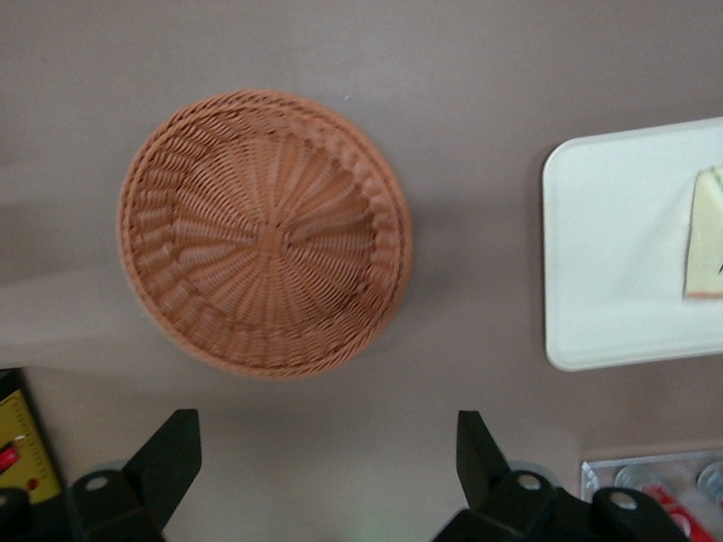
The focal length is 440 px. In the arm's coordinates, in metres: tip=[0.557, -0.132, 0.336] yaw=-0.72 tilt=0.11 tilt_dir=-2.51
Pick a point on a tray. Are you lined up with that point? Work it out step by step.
Tray: pixel (616, 247)
Where the gripper would land: (358, 244)
Gap right in the image ≈ 0.285 m
Gap up in the image ≈ -0.009 m
Image right, in the arm's axes = (cos(yaw), sin(yaw)) = (cos(-0.72), sin(-0.72)) = (0.752, -0.659)
Image up, in the arm's axes = (-sin(yaw), cos(yaw)) = (0.659, 0.752)
Move = gap right * image right + gap up * image up = 0.285 * (0.752, -0.659) + (-0.009) * (0.659, 0.752) = (0.208, -0.195) m
New position = tip + move = (0.557, -0.132) + (0.208, -0.195) = (0.765, -0.327) m
Length of the move = sqrt(0.208^2 + (-0.195)^2) = 0.285 m
Lined up (within 0.02 m)? 0.285 >= 0.02, so no
